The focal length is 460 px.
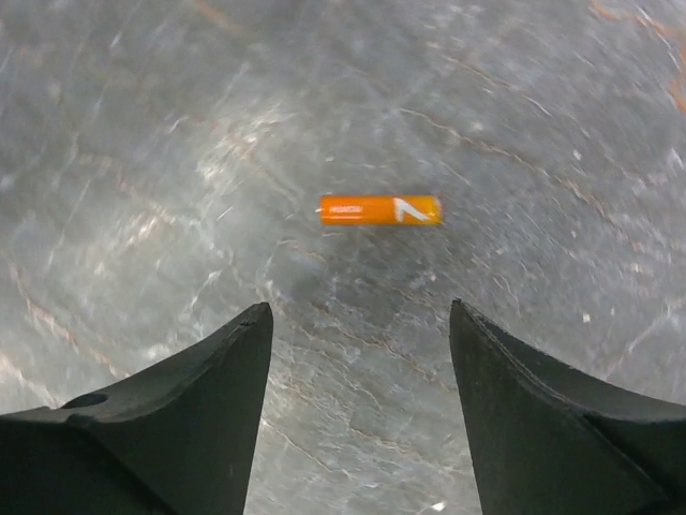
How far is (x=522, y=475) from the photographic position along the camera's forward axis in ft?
0.264

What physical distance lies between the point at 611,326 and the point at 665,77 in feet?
0.316

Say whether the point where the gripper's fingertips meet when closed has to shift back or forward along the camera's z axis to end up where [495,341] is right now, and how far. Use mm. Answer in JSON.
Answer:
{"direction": "back", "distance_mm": 44}

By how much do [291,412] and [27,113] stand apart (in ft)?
0.464

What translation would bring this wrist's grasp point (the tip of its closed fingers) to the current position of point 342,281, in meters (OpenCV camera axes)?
(-0.006, -0.009, 0.024)

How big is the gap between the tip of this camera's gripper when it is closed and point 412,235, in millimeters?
39

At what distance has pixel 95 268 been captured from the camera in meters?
0.170

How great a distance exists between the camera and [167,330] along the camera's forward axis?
0.174 metres

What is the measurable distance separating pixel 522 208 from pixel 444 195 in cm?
3.0

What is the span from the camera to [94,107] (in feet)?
0.534

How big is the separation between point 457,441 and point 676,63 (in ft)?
0.546

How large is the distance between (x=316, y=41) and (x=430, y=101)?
4.5 centimetres

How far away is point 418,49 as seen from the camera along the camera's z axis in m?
0.162

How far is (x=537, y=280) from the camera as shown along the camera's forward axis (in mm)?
175

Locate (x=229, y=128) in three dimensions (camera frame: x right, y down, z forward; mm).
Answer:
(-39, -45, 165)

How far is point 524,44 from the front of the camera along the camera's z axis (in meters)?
0.163

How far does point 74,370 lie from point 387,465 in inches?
4.90

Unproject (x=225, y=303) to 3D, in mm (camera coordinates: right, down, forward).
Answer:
(-43, 17, 173)

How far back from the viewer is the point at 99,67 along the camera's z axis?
0.161 metres

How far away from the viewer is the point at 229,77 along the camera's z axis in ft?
0.533

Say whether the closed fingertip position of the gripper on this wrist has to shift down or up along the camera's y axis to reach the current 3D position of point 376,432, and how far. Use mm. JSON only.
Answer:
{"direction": "down", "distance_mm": 51}

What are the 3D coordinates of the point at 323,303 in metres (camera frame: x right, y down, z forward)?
(-0.007, 0.017, 0.174)
